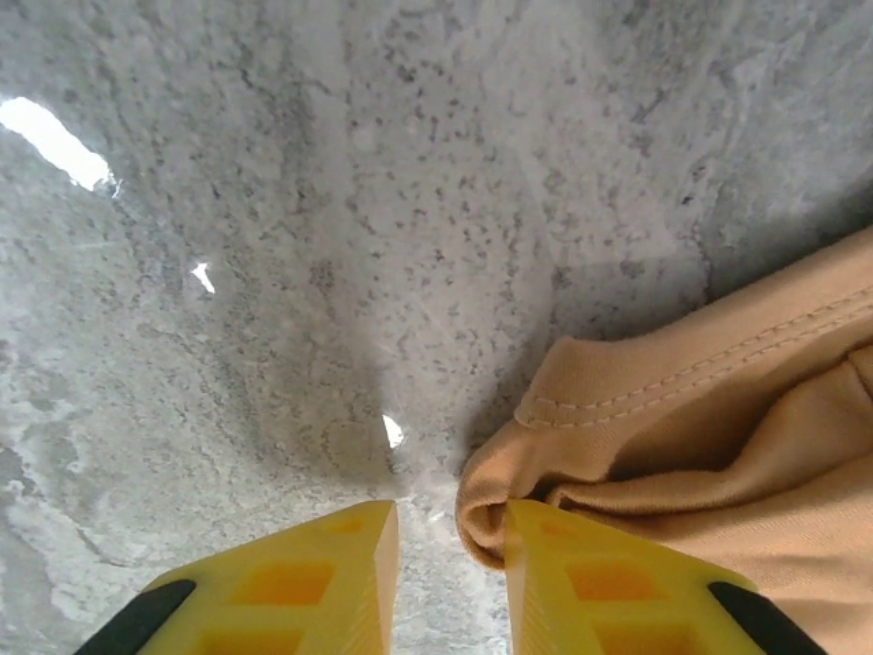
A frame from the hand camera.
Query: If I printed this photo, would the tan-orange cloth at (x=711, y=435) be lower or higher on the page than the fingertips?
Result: Higher
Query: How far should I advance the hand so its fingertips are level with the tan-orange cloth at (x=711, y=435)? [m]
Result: About 0.005 metres
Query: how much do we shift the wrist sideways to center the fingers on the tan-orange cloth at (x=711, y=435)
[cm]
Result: Right: 4.4 centimetres
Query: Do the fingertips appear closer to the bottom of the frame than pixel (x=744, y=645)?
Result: No
